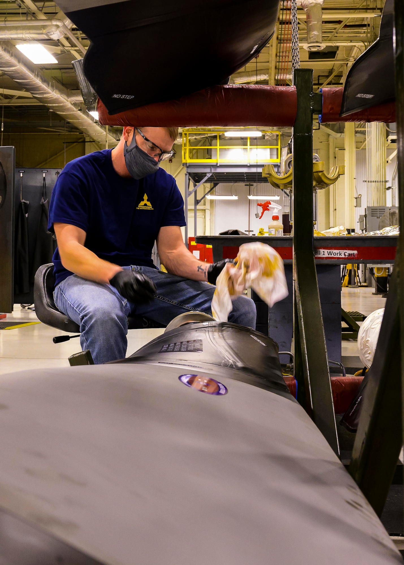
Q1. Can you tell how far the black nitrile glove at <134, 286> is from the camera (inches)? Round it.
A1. 86 inches

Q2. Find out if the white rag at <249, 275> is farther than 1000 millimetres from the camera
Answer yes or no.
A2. yes

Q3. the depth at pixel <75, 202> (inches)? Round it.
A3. 100 inches

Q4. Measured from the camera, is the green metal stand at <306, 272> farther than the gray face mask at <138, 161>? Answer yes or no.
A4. no

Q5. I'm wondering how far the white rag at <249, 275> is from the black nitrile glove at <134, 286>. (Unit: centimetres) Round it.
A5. 45 centimetres

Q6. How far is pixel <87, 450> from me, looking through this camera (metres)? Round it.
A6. 1.02 metres

